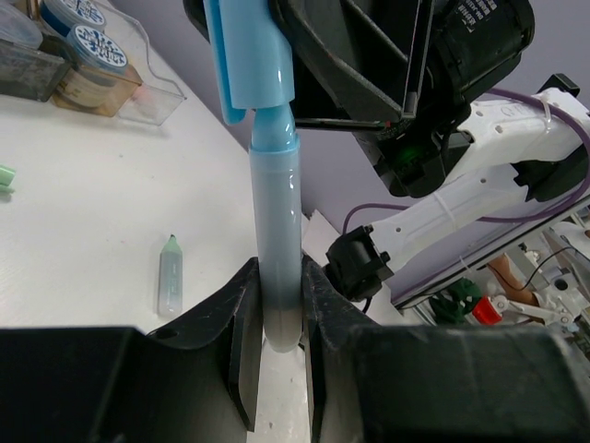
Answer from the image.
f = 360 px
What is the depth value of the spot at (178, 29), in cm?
71.4 centimetres
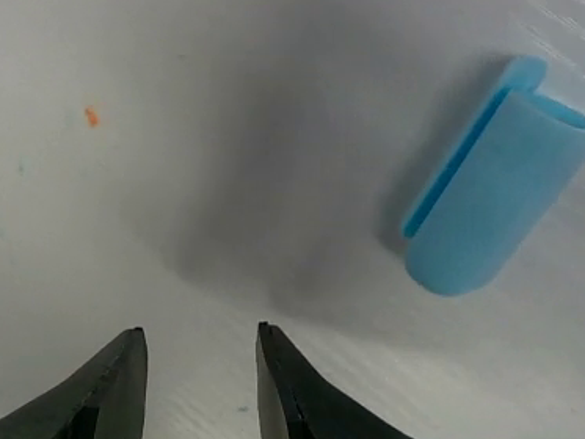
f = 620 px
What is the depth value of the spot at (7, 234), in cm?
17.3 centimetres
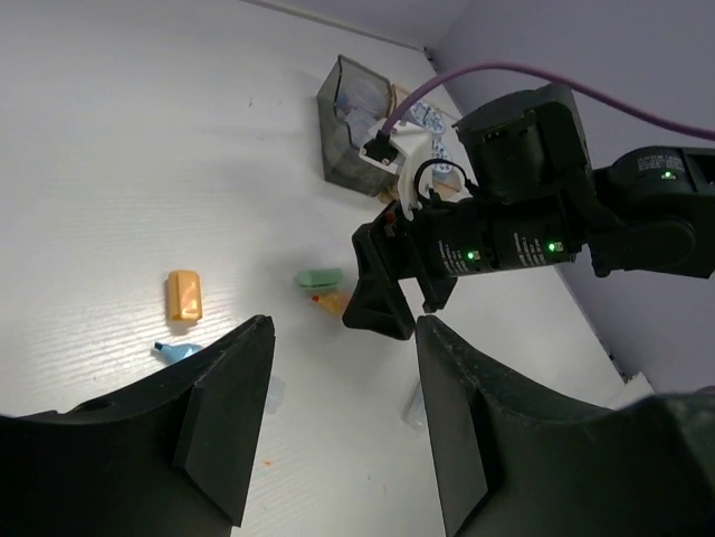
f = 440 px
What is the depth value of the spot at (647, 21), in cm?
63.8 centimetres
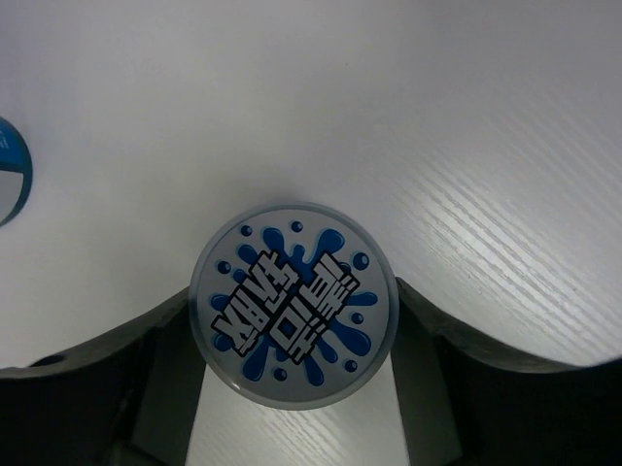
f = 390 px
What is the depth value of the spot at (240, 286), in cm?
11.6 centimetres
